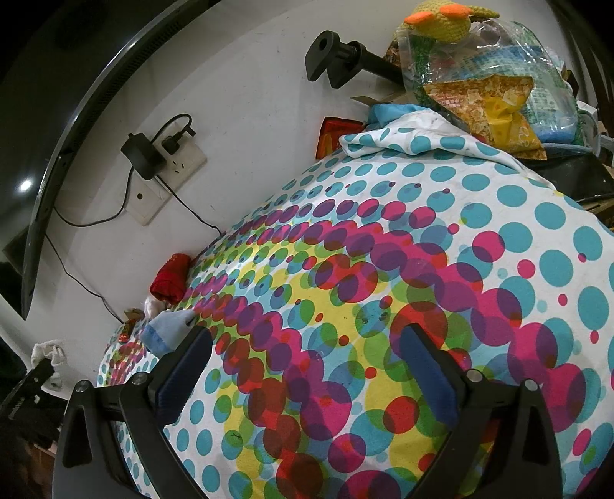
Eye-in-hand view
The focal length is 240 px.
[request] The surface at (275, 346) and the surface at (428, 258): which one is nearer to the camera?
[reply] The nearer one is the surface at (428, 258).
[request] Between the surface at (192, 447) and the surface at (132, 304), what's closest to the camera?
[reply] The nearer one is the surface at (192, 447).
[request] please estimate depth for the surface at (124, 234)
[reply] That's 35 centimeters.
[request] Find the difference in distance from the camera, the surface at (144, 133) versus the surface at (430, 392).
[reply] Depth difference is 19 centimeters.
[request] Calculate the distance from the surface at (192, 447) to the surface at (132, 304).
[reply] Close to 44 centimeters.
